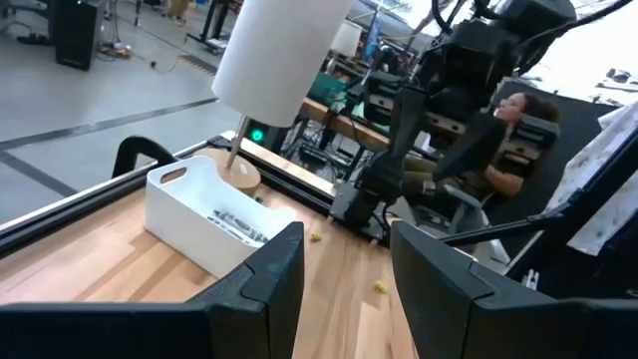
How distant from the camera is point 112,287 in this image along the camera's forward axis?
0.367 m

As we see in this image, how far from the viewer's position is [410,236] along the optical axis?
0.091m

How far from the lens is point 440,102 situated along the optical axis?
12.46 inches

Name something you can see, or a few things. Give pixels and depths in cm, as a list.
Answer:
- table (334, 289): 52.9 cm

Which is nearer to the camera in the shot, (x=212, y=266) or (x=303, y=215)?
(x=212, y=266)

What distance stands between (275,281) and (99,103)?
3145 millimetres

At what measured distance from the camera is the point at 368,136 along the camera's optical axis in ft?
5.564

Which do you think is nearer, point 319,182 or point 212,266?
point 212,266

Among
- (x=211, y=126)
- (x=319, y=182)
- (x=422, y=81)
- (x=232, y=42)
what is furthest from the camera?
(x=211, y=126)

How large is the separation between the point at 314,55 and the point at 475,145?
12.87 inches

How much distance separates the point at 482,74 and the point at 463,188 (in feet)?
6.103

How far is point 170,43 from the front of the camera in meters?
5.036

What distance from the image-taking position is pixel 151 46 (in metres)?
4.491

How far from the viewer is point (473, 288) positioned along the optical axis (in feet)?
0.204

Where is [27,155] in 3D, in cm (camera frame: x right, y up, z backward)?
(-159.3, 14.7, -173.2)

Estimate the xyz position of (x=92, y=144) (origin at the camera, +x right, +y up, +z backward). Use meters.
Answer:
(-1.488, 0.247, -2.080)

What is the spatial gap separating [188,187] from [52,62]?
3.339 meters

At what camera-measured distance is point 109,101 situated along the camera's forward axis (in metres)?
2.681
